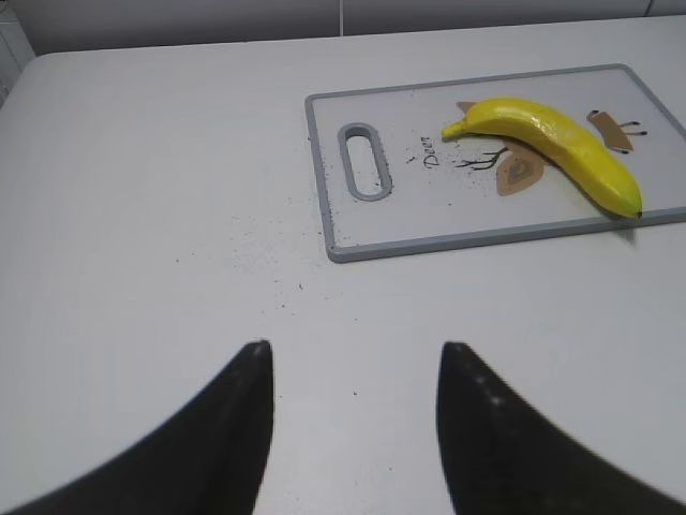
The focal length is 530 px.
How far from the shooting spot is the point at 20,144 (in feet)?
1.740

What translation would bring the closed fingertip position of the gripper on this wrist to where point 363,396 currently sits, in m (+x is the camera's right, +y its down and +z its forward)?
(0.011, 0.070, 0.234)

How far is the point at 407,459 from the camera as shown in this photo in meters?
0.327

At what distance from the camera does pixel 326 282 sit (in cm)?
41.5

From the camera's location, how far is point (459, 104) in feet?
1.806

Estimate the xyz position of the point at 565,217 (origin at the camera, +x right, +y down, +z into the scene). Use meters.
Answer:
(0.187, -0.019, 0.446)

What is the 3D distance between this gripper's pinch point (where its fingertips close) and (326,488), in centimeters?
22.8

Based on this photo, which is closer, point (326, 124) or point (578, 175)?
point (578, 175)

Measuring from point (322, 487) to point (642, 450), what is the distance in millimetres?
199

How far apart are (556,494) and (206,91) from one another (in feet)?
1.906

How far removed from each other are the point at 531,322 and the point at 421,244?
0.335 feet

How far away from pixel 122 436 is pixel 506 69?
525 mm

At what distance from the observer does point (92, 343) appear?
38.3cm

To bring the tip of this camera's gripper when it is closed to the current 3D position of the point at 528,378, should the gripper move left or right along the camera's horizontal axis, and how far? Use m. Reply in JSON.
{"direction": "right", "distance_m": 0.123}

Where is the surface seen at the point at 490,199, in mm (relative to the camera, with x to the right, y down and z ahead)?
(128, -36, 460)

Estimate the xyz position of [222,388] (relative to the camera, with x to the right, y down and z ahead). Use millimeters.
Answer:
(-21, 26, 94)

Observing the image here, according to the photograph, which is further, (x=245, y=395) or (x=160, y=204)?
(x=160, y=204)

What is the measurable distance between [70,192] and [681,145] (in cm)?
57.4

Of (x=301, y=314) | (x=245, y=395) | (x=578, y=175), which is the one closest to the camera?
(x=245, y=395)

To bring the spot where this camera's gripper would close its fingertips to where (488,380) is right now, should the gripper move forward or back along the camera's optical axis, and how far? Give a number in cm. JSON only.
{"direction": "back", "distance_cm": 2.2}

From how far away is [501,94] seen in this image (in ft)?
1.847

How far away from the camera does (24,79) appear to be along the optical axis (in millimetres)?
603

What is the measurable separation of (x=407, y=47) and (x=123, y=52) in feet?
1.119

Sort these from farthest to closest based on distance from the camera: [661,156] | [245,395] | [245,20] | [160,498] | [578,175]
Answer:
1. [245,20]
2. [661,156]
3. [578,175]
4. [245,395]
5. [160,498]

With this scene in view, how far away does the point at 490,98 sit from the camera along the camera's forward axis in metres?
0.560

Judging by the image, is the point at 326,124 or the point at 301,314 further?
the point at 326,124

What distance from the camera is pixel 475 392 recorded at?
3.70 inches
